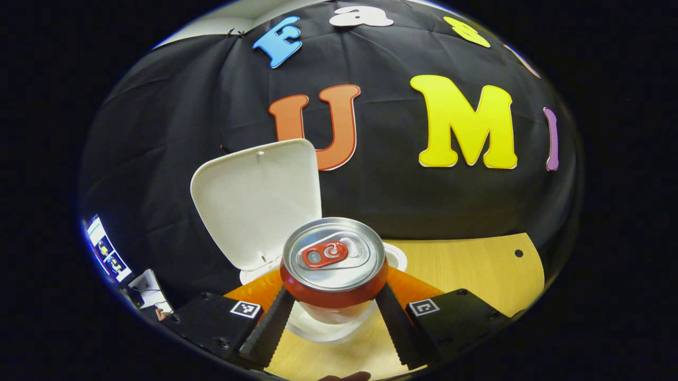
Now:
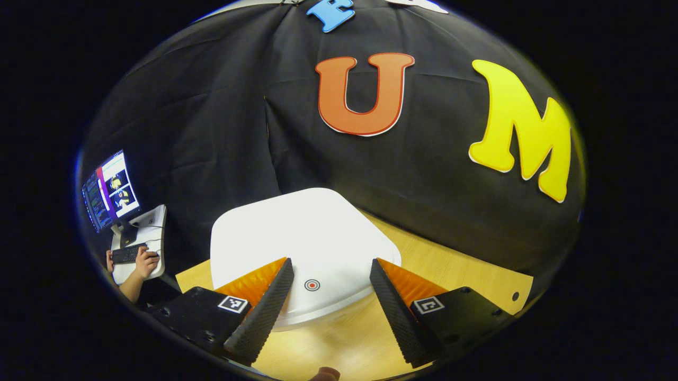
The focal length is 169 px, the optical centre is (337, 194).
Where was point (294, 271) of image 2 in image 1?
hidden
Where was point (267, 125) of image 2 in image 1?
hidden
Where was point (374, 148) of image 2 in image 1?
[340, 178]
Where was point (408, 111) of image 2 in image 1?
[362, 140]
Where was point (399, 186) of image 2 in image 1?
[370, 204]
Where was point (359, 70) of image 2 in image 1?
[312, 107]
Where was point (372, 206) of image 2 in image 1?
hidden
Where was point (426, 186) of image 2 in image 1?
[393, 198]
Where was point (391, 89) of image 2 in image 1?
[343, 124]
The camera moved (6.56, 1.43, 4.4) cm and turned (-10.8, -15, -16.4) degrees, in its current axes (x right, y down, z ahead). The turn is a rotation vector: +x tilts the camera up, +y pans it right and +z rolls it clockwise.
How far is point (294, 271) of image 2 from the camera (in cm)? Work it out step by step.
Same point in image 1: hidden, so can't triangulate
Estimated depth ≈ 14.1 cm
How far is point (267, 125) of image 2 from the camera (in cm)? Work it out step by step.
Same point in image 1: hidden, so can't triangulate
Estimated depth ≈ 63.3 cm
